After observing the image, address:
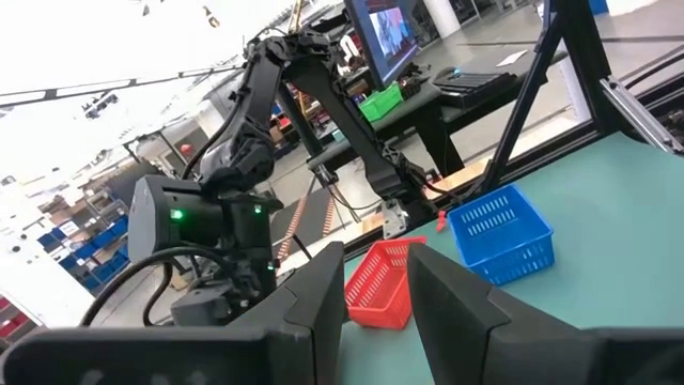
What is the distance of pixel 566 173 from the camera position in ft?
1.863

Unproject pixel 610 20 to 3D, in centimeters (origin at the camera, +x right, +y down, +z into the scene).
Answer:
(257.8, -170.0, 332.3)

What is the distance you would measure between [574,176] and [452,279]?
58.6 centimetres

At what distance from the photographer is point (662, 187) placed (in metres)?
0.440

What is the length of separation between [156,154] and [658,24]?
209.85 inches

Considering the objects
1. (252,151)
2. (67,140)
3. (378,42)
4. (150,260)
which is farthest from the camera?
(67,140)

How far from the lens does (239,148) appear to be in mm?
350

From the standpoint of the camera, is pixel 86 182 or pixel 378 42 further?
pixel 86 182

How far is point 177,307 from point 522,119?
1.923 feet

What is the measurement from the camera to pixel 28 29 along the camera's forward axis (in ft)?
9.603

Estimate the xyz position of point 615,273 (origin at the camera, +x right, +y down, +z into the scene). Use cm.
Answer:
(30.0, 8.6, 38.1)

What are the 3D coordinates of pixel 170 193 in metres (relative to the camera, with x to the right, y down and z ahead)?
(-0.156, -0.003, 0.307)

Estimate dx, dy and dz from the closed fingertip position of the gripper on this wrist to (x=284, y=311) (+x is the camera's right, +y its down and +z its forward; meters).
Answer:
(-0.021, 0.002, -0.046)

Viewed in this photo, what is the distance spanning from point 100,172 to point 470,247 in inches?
192.68

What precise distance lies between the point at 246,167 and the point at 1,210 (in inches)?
189.47

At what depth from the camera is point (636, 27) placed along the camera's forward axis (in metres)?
2.887

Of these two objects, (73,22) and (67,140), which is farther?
(67,140)

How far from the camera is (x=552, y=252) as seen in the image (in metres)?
0.424

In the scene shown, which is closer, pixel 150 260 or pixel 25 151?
pixel 150 260

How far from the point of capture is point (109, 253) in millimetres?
4313

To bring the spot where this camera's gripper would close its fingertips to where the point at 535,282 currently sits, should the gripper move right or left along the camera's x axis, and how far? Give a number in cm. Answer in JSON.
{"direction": "right", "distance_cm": 22.7}

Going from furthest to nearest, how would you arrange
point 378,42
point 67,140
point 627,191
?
point 67,140, point 378,42, point 627,191

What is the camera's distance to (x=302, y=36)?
1.579 feet

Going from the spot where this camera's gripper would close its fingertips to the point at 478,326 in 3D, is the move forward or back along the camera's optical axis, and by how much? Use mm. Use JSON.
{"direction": "back", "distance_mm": 48}

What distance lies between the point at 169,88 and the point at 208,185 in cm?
490.7

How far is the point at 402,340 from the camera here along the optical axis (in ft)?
1.544

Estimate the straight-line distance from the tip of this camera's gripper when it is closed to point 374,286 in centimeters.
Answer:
49.8
